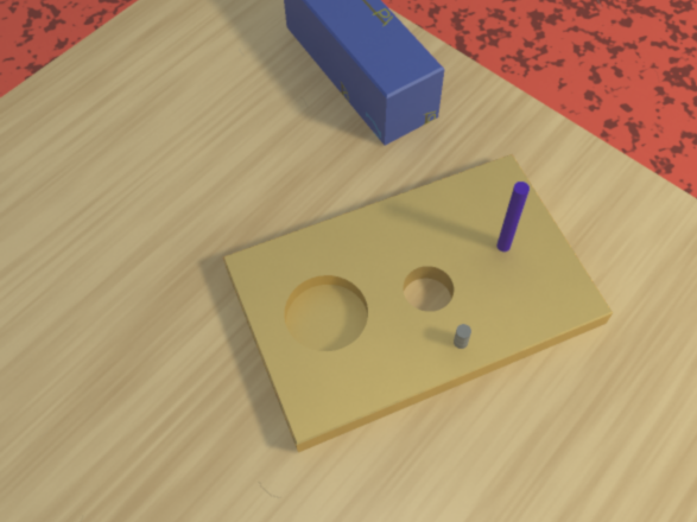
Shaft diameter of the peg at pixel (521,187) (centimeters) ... 0.5
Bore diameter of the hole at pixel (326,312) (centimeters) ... 2.7
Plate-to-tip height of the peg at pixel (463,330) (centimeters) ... 0.9
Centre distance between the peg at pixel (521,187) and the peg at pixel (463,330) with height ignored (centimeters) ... 3.9
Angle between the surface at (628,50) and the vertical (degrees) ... 90
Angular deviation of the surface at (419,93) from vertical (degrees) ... 0
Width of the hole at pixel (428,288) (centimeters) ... 1.7
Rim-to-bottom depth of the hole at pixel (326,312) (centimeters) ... 0.7
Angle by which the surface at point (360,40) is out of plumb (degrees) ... 90
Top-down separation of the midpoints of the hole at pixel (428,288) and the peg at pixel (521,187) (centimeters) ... 3.1
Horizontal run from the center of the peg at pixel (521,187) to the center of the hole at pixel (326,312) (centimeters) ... 6.5
